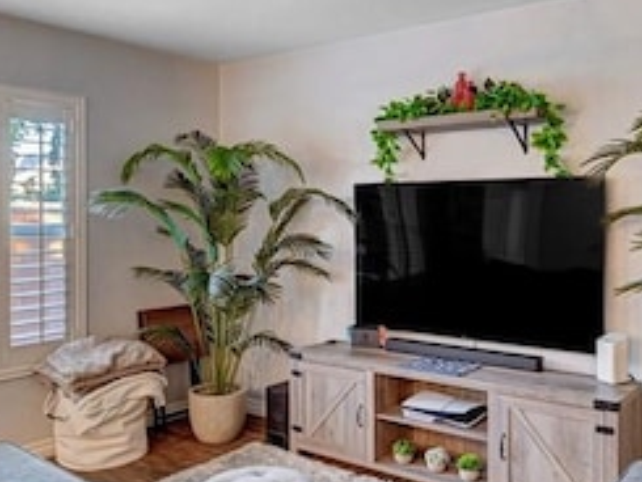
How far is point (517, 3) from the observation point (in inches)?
133

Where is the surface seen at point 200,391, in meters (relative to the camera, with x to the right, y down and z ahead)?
(-0.73, 0.93, 4.26)

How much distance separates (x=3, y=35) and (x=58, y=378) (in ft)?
6.31

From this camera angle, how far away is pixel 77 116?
4.12 meters

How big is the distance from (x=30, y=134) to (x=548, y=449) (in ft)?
10.7

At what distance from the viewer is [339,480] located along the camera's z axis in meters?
3.49

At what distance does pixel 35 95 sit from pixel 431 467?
9.89 feet

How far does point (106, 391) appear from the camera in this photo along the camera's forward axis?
12.4ft

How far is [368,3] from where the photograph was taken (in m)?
3.43

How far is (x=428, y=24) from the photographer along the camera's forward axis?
12.4ft

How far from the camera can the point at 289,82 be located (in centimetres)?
449

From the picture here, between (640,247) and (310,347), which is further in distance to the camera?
(310,347)

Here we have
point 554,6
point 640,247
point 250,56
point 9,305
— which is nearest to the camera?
point 640,247

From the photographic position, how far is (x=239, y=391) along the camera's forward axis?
4257mm

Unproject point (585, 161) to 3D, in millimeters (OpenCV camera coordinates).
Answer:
(1360, -413, 3237)

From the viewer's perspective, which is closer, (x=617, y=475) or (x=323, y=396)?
(x=617, y=475)

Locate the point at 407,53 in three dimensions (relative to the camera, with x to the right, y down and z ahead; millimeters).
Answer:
(536, -1132, 3878)

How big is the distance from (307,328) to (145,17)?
218 cm

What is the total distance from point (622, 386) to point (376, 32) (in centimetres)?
244

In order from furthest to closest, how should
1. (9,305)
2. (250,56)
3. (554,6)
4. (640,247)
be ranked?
1. (250,56)
2. (9,305)
3. (554,6)
4. (640,247)

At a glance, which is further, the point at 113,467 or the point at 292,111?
the point at 292,111

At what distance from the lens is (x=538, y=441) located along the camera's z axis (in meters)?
2.97

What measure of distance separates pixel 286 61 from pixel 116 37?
1.08 m
